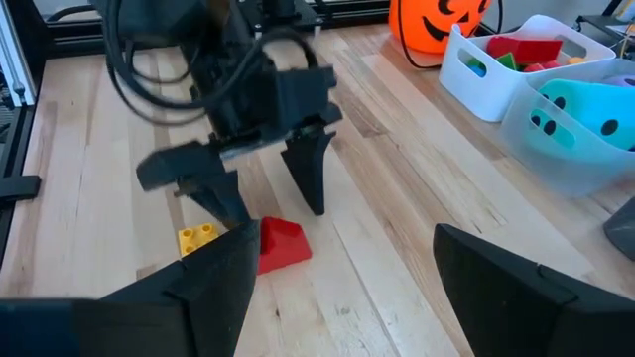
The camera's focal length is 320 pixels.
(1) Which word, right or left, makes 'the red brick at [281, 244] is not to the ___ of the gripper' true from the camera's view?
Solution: Right.
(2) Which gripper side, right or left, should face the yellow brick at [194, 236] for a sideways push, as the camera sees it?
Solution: Left.
